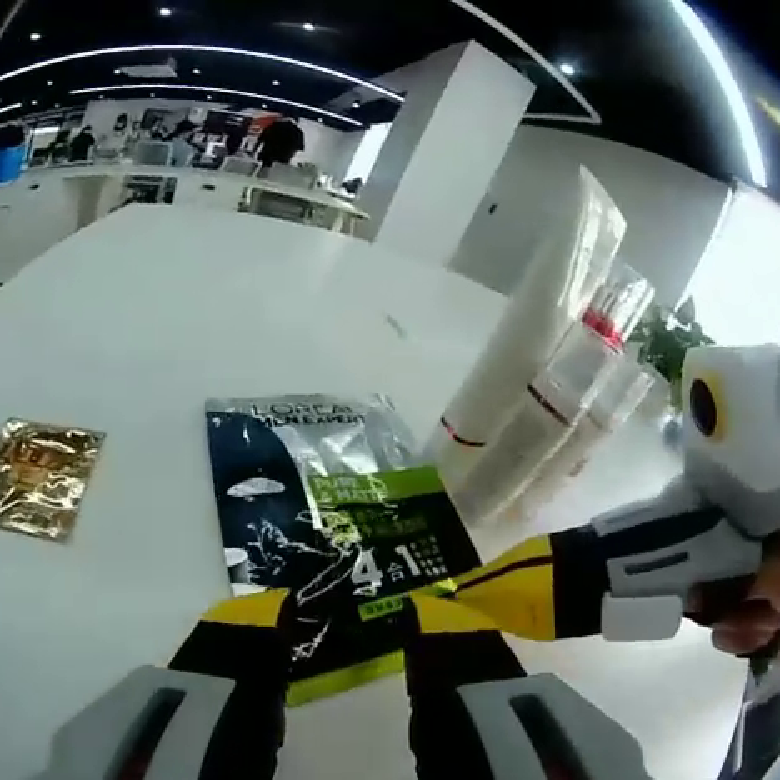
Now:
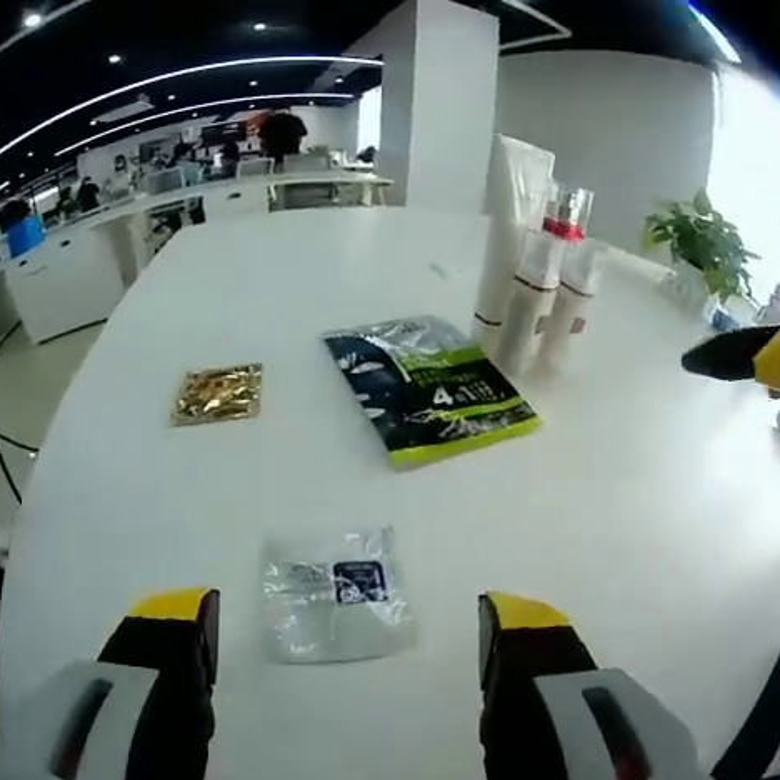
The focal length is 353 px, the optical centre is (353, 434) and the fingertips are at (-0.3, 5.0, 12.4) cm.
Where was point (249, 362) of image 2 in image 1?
[92, 426]
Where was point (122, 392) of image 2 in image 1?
out of view
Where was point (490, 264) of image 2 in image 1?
[497, 355]
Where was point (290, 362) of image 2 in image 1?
[149, 441]
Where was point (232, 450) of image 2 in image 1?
[14, 591]
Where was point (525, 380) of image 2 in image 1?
[489, 531]
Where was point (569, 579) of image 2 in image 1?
out of view
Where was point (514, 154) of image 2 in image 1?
[587, 214]
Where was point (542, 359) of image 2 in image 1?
[519, 503]
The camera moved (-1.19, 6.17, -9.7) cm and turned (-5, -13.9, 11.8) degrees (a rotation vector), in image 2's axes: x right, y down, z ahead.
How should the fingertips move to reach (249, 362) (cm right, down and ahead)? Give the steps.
In image 1: (92, 426)
Lens distortion: too large to triangulate
Estimated depth ≈ 26.2 cm
Right of the camera ≈ -8.1 cm
Down from the camera ≈ -5.6 cm
From the fingertips = (right, down, depth) - fingertips = (-8.1, -5.6, 26.2) - (-0.3, 5.0, 12.4) = (-7.8, -10.6, 13.8) cm
Between the fingers? no
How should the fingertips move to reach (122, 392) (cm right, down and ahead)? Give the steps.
In image 1: out of view, so can't triangulate
Estimated depth ≈ 23.8 cm
Right of the camera ≈ -18.5 cm
Down from the camera ≈ -3.3 cm
From the fingertips = (right, down, depth) - fingertips = (-18.5, -3.3, 23.8) - (-0.3, 5.0, 12.4) = (-18.2, -8.3, 11.4) cm
Between the fingers? no
